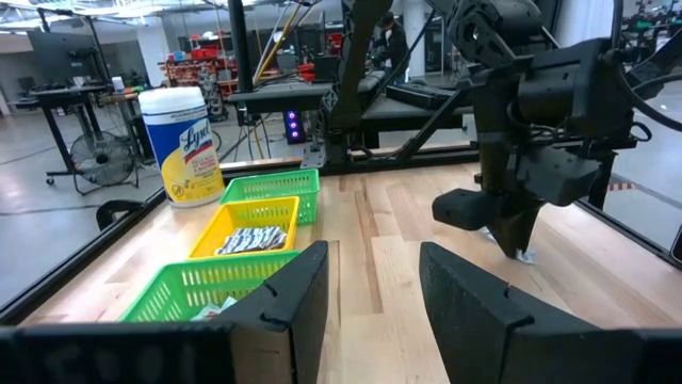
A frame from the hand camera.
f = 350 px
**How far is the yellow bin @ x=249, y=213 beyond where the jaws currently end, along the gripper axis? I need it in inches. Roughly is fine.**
15 inches

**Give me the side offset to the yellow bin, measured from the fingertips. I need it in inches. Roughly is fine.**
left: 6 inches

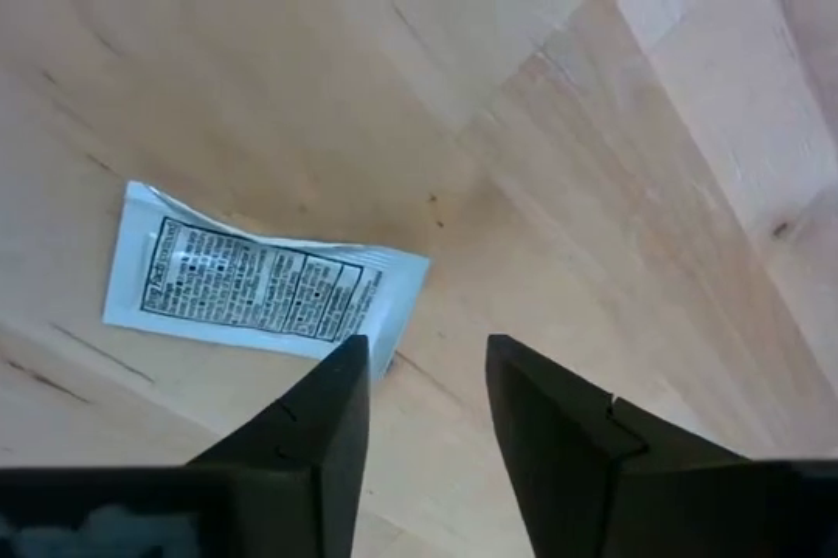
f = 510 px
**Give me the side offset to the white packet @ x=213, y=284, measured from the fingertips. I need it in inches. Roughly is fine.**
left: 2 inches

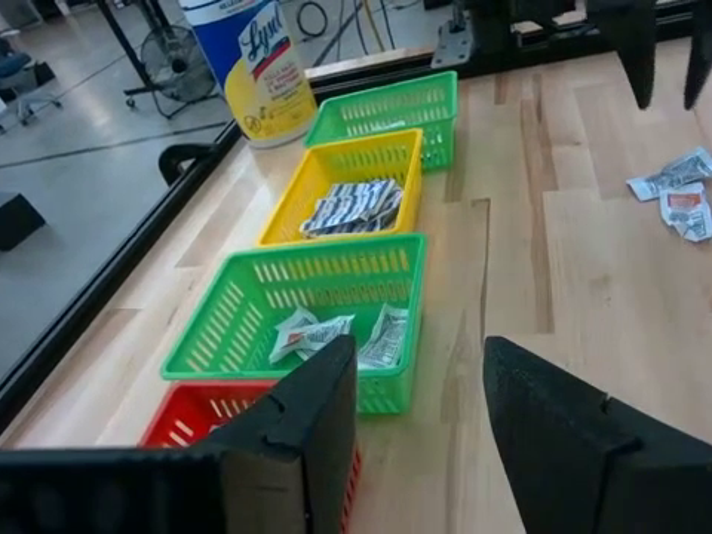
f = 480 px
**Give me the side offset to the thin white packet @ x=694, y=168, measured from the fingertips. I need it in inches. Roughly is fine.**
right: 9 inches

